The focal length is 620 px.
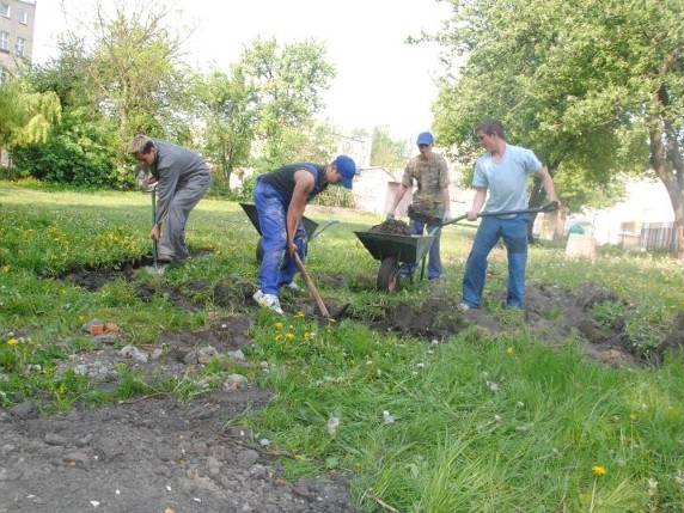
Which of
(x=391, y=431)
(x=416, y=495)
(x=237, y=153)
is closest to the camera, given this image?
(x=416, y=495)

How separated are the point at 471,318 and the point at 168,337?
225 centimetres

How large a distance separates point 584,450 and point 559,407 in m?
0.31

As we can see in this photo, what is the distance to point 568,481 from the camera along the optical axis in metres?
2.45

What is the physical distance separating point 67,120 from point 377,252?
73.6 feet

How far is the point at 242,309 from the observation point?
194 inches

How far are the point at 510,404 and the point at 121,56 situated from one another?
25.8 metres

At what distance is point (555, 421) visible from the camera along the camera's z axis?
2828 mm

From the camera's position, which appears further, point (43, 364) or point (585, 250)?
point (585, 250)

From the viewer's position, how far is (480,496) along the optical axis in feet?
7.67

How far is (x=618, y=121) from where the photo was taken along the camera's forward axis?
54.7 ft

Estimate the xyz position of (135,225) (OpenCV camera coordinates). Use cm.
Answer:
(-326, -49, 980)

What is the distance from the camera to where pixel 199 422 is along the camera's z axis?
2.77 metres

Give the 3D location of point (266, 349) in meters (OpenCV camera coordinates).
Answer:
(-0.47, 0.58, 3.82)

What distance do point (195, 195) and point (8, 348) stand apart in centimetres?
357

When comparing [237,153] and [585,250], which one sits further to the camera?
[237,153]

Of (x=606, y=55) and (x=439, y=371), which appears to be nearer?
(x=439, y=371)

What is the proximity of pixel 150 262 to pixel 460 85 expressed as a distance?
13.6 m

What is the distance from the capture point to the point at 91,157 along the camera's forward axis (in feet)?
81.3

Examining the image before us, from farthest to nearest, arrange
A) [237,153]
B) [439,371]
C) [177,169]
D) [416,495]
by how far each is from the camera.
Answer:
1. [237,153]
2. [177,169]
3. [439,371]
4. [416,495]

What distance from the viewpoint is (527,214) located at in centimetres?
575

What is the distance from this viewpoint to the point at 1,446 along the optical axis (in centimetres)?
234

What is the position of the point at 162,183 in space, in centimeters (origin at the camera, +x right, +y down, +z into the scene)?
(-188, -76, 646)
